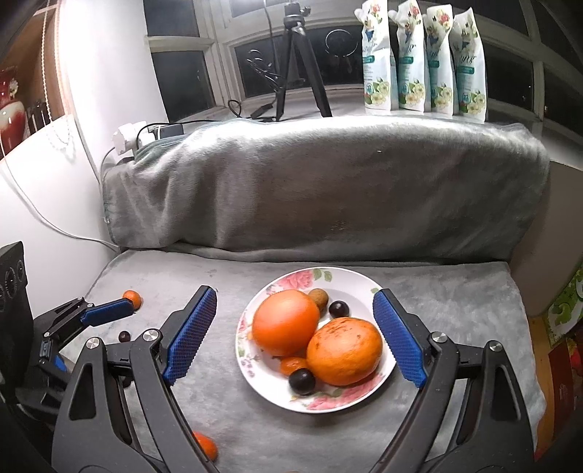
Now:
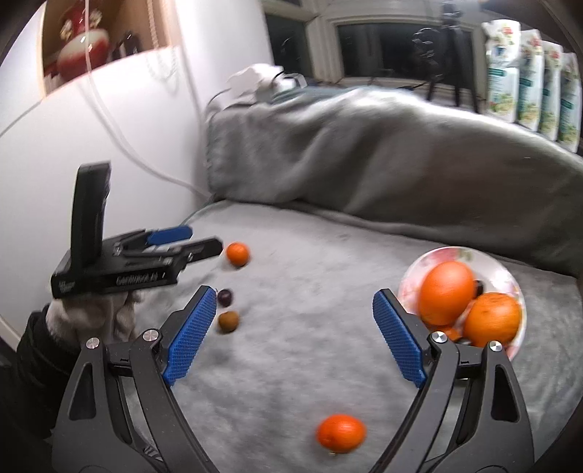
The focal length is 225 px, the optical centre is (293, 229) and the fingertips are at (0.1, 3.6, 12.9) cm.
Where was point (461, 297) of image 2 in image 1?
[292, 329]
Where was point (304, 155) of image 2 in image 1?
[164, 204]
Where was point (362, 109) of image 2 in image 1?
[194, 153]
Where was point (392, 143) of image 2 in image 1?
[226, 178]
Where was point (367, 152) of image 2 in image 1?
[211, 191]
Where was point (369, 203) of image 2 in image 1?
[227, 236]
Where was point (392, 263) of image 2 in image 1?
[248, 293]
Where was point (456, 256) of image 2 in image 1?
[311, 277]
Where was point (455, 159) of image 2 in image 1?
[286, 179]
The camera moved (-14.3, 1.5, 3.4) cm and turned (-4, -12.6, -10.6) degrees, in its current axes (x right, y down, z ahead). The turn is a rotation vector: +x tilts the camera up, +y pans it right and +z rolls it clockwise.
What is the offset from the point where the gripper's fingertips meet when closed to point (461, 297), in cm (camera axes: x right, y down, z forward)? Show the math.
Same point in image 1: (292, 329)
Lens distortion: too large to triangulate
Depth by eye ≈ 16.7 cm
Right of the camera ≈ 16.5 cm
Down from the camera ≈ 6.7 cm
Offset = (right, down, depth) − fingertips = (16.5, 6.7, 16.7) − (0.1, 3.6, 12.9) = (16.4, 3.1, 3.8) cm
Would the fingertips close on that exact spot? no
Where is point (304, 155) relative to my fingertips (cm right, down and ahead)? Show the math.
Same point in image 1: (164, 204)
Lens distortion: too large to triangulate
Depth by eye ≈ 33.6 cm
Right of the camera ≈ 1.7 cm
Down from the camera ≈ -11.5 cm
Offset = (right, down, depth) − fingertips = (1.7, -11.5, 33.6) − (0.1, 3.6, 12.9) = (1.6, -15.1, 20.7) cm
Would the fingertips close on that exact spot? no
